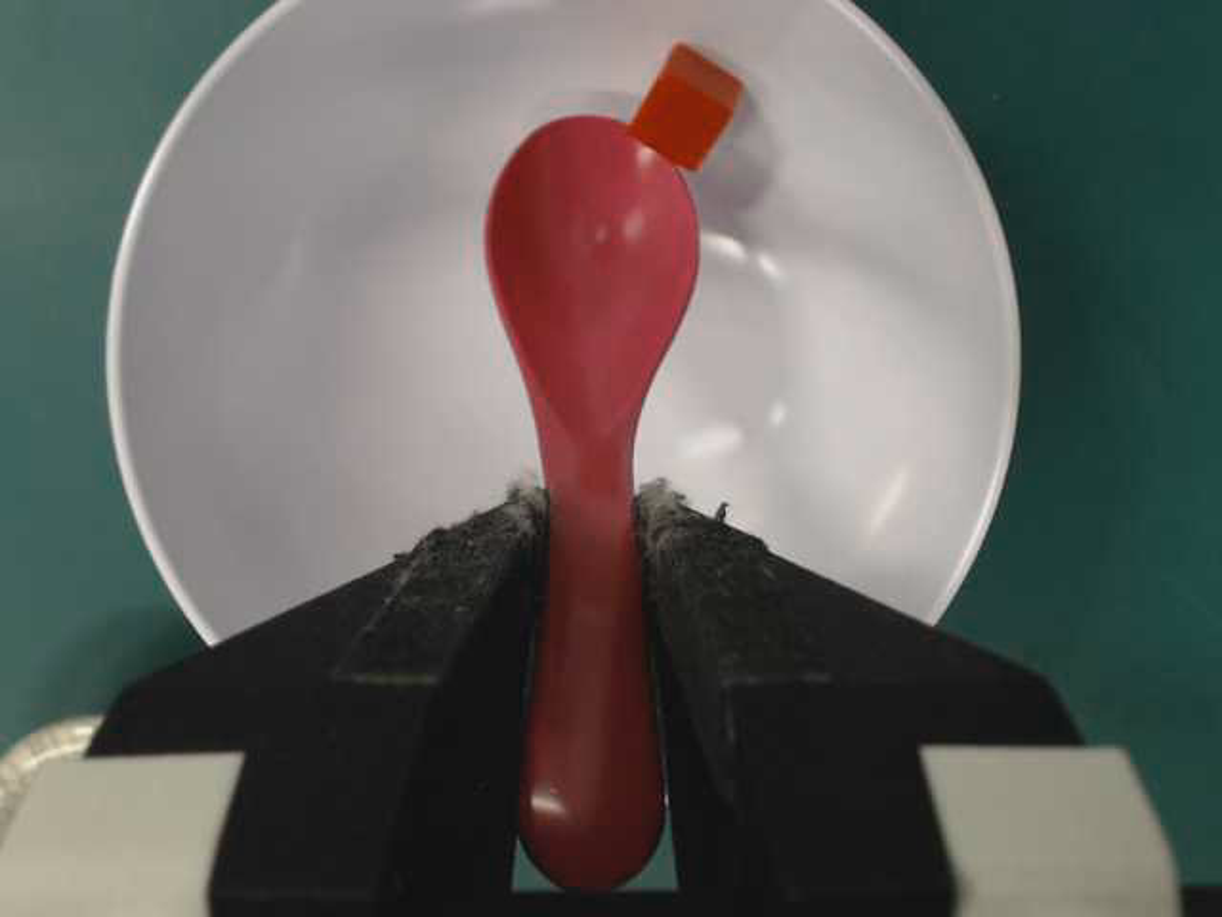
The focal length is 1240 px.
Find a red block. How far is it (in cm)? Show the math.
Position in the image: (686, 106)
Edges: (652, 85), (723, 133)
Span in pixels = √((723 - 652)² + (133 - 85)²) = 86 px
Actual span ≈ 1.5 cm
Distance from the camera = focal length × actual span / span in pixels = 1240 × 1.5 / 86 = 21.6 cm
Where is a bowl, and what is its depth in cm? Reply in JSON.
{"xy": [249, 346], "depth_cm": 23.6}
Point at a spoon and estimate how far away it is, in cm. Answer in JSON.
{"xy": [589, 383], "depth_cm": 15.8}
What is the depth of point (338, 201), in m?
0.239
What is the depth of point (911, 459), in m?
0.224
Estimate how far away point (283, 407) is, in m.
0.242
